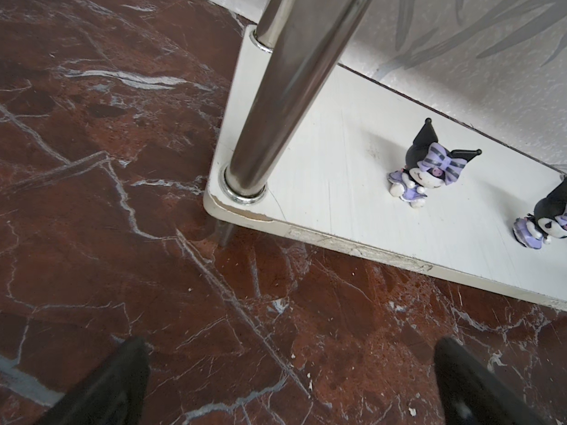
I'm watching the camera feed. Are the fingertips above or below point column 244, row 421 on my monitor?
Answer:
above
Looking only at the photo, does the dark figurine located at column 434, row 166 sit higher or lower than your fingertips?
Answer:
higher
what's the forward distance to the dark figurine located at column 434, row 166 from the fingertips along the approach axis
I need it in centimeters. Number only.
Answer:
13.8
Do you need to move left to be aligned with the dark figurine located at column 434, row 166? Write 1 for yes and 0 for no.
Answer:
0
